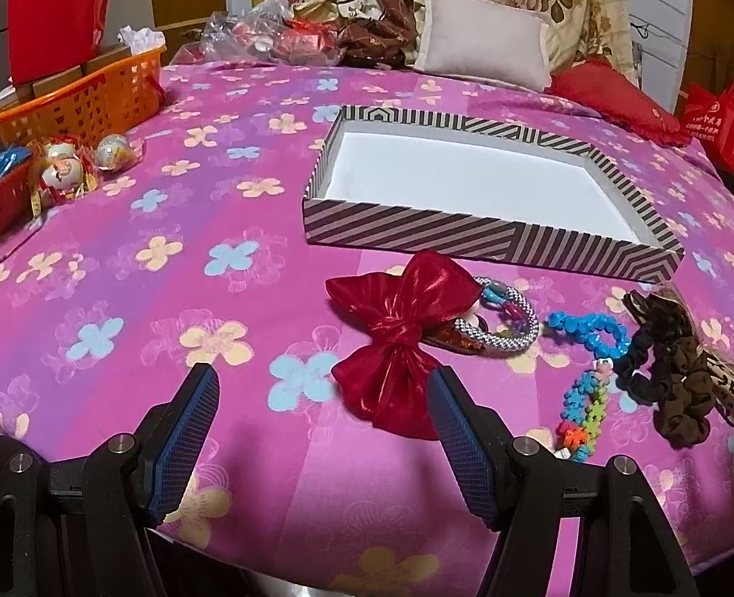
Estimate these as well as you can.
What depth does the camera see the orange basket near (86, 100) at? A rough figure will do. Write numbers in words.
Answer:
Thirteen inches.
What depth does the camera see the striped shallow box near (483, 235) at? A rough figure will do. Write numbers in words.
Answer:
Ten inches.
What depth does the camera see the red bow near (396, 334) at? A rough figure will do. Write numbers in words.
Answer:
Seven inches.
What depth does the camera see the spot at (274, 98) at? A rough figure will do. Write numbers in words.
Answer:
Twenty-one inches.
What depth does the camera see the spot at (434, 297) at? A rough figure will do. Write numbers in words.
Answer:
Eight inches.
